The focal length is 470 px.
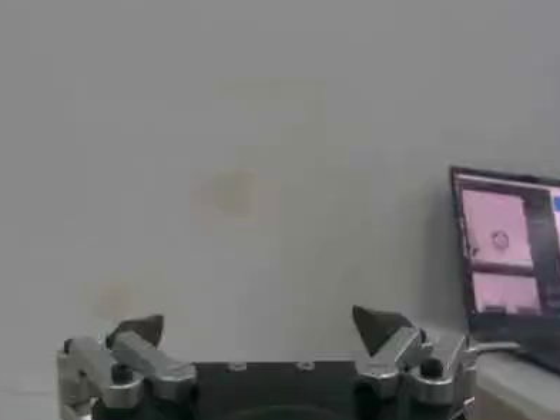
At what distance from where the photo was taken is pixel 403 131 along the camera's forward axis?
2.539 feet

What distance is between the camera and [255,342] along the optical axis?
0.720 m

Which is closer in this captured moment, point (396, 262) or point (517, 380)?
point (517, 380)

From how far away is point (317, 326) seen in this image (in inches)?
29.24

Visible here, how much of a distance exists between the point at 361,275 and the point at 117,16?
54.6 centimetres

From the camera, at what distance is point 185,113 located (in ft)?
2.267

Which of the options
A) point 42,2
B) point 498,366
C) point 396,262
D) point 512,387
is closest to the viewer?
point 512,387

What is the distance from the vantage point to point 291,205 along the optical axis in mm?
731

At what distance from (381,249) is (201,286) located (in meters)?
0.294

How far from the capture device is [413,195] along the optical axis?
30.71 inches

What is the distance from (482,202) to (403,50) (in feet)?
0.894

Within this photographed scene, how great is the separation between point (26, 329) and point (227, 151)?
0.395m

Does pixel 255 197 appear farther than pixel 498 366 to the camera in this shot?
Yes

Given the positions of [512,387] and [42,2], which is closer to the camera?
[512,387]

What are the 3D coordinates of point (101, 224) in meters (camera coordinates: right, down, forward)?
(-0.263, 0.021, 0.665)

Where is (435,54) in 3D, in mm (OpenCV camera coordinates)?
(253, -255, 784)

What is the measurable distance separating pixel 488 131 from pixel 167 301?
0.596 metres

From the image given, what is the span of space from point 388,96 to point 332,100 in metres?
0.094

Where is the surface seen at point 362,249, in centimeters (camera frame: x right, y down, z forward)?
(13.0, 6.4, 75.9)

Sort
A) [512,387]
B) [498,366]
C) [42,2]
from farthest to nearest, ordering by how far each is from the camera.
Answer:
[42,2] > [498,366] > [512,387]

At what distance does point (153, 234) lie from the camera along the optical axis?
2.239ft

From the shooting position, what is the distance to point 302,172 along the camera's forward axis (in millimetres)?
734

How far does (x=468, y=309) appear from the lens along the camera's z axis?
0.677 metres
